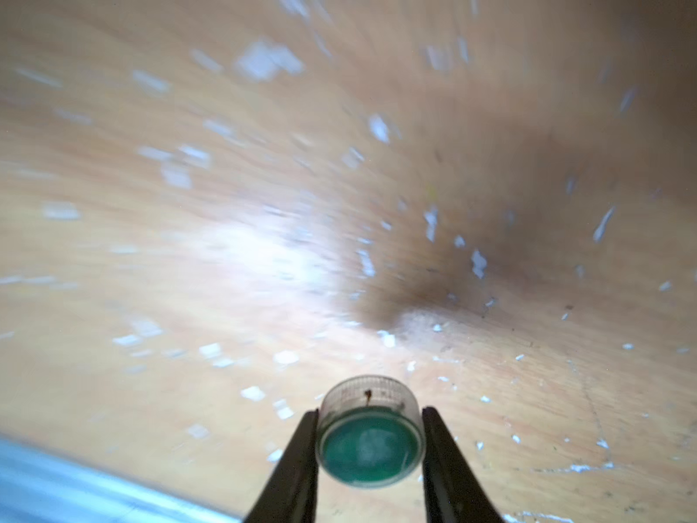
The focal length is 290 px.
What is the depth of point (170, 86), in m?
0.105
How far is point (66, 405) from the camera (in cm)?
16.4
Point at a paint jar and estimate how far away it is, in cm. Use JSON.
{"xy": [371, 434], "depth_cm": 7.6}
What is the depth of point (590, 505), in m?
0.154
